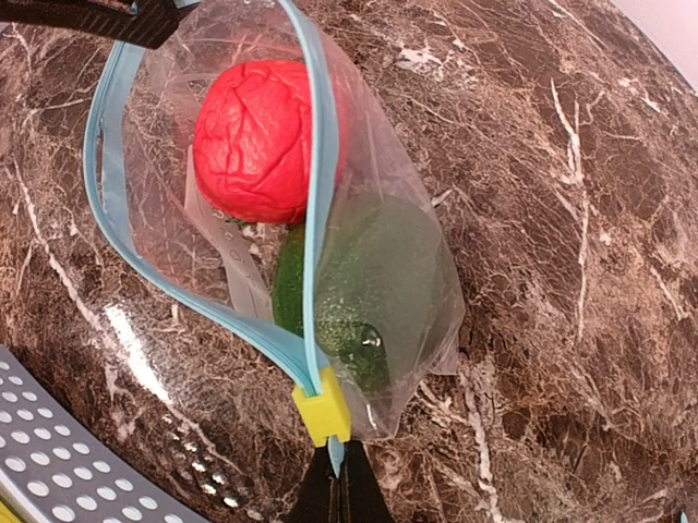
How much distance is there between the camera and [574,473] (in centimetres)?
15.1

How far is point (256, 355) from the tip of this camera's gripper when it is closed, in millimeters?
89

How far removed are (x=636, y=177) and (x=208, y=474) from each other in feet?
1.015

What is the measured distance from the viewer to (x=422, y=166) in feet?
0.631

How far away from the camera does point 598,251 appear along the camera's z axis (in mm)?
178

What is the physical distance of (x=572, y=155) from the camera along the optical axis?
192 millimetres

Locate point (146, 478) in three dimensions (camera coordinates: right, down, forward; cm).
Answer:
(-10.3, 11.6, 15.9)

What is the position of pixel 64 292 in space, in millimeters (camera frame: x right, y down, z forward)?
(-165, 18, 184)

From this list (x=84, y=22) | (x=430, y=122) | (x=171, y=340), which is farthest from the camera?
(x=430, y=122)

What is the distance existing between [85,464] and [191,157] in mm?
173

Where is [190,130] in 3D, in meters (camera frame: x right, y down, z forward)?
(-0.088, -0.079, 0.202)

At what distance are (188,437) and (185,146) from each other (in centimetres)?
16.1

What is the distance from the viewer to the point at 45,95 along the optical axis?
0.223 meters

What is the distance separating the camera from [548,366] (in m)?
0.166

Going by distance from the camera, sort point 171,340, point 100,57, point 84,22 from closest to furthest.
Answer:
point 84,22 → point 171,340 → point 100,57

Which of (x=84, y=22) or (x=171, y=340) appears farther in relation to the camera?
(x=171, y=340)

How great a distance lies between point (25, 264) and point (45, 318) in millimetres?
44

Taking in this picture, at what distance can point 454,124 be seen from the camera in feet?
0.649

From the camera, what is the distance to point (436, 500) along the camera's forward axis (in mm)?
153

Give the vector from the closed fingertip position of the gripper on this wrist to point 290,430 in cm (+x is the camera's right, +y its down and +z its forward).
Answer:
(-2.3, 2.8, 7.1)

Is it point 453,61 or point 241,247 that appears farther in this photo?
point 453,61

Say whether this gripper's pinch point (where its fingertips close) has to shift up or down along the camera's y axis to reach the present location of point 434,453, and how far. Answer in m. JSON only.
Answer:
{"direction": "down", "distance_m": 0.040}

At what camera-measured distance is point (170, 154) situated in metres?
0.200

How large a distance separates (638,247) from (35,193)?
40.0 centimetres

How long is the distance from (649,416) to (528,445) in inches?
3.45

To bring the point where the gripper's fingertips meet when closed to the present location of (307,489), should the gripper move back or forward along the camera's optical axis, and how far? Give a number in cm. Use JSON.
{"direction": "back", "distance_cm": 2.6}

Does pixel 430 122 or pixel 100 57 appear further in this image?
pixel 100 57
